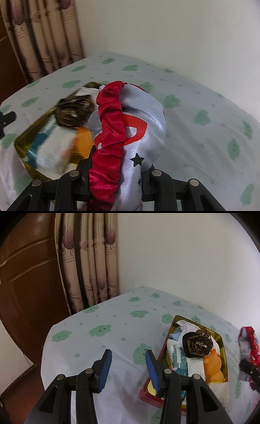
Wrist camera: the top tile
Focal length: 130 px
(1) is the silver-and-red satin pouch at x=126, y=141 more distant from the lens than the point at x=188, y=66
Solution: Nope
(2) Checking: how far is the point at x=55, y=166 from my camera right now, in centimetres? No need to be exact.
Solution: 14
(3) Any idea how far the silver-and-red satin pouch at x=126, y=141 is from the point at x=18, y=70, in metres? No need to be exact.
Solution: 0.78
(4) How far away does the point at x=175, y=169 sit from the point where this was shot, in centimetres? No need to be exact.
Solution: 19
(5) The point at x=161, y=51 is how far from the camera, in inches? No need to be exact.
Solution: 17
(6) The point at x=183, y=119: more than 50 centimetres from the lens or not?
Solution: Nope
